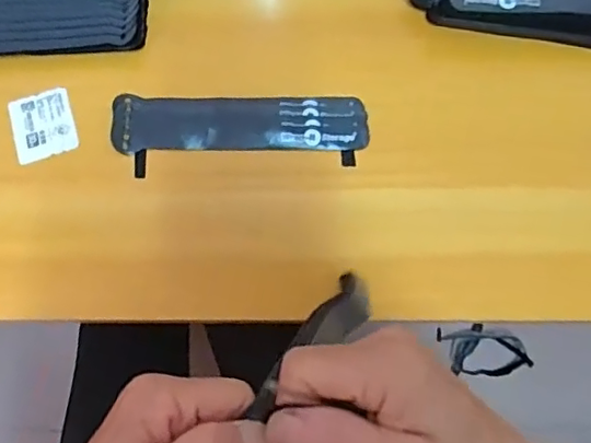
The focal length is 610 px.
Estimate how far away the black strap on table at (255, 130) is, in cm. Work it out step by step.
Endpoints: (109, 135), (369, 140)
Physical size ~ 20.4 cm
Apparent size = sqrt((369 - 109)**2 + (140 - 135)**2) = 260 px
Distance from the camera = focal length * physical size / apparent size = 610 * 20.4 / 260 = 47.9 cm
